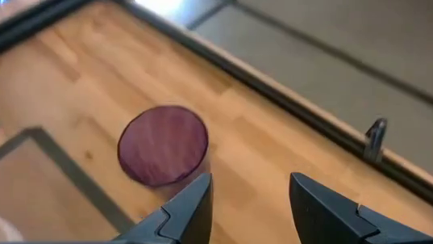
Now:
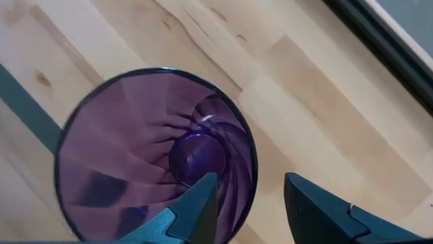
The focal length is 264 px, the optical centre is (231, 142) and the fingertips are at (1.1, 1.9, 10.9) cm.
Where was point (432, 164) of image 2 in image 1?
[352, 177]
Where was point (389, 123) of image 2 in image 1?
[314, 154]
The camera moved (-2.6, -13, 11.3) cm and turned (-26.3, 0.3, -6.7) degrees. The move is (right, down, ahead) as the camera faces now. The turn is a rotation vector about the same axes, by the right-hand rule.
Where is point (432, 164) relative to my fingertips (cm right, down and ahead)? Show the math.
Match in image 1: (352, 177)
Lens distortion: small
Without the rotation = (352, 177) rotated by (26.3, -0.3, 6.7) degrees = (357, 68)
Shift in y = 68 - 164 = -96 px
Pixels from centre = 68 - 142 = -74 px
Depth = (focal length × move down - pixels from centre × move ahead) / shift = (264 × (-13) - (-74) × 11.3) / (-96) = (-3432 - (-836.2)) / (-96) = -2595.8 / (-96) = 27.0 cm
Right of the camera ≈ 20.9 cm
Down from the camera ≈ 2.3 cm
Offset = (right, down, depth) - fingertips = (20.9, 2.3, 27.0) - (1.1, 1.9, 10.9) = (19.8, 0.4, 16.1) cm
Is that point where the fingertips would close? no
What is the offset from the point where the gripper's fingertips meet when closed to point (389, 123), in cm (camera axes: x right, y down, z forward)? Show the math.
Match in image 1: (314, 154)
Lens distortion: small
Without the rotation = (314, 154) rotated by (26.3, -0.3, 6.7) degrees = (325, 37)
Shift in y = 37 - 123 = -86 px
Pixels from centre = 37 - 142 = -105 px
Depth = (focal length × move down - pixels from centre × move ahead) / shift = (264 × (-13) - (-105) × 11.3) / (-86) = (-3432 - (-1186.5)) / (-86) = -2245.5 / (-86) = 26.1 cm
Right of the camera = (x - centre x) × depth / focal length = (389 - 231) × 26.1 / 264 = 15.6 cm
Down from the camera = (y - centre y) × depth / focal length = (123 - 142) × 26.1 / 264 = -1.9 cm
Offset = (right, down, depth) - fingertips = (15.6, -1.9, 26.1) - (1.1, 1.9, 10.9) = (14.5, -3.8, 15.2) cm
Is that point where the fingertips would close? no
